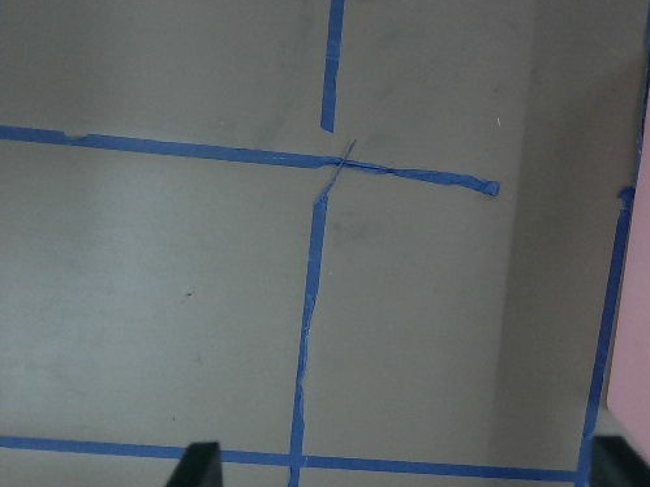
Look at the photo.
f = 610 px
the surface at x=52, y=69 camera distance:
44 cm.
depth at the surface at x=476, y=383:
48 cm.
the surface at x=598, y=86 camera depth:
44 cm.
